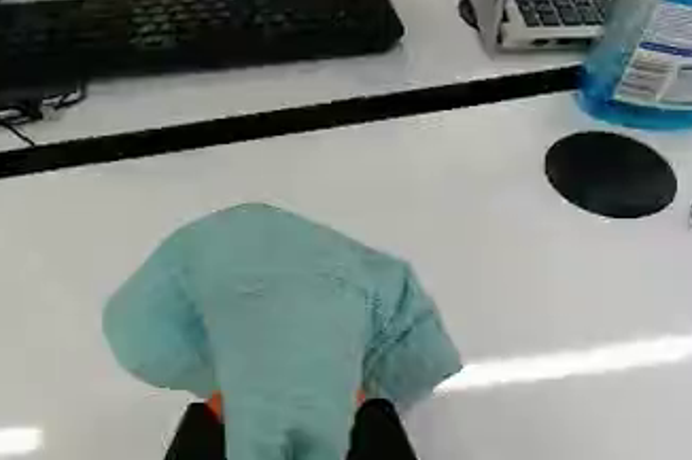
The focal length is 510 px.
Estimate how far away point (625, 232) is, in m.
0.340
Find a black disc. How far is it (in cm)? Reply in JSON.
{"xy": [606, 172], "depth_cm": 36.8}
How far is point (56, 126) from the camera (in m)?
0.426
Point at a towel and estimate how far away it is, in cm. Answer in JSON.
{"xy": [260, 306], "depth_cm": 14.7}
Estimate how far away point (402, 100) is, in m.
0.431
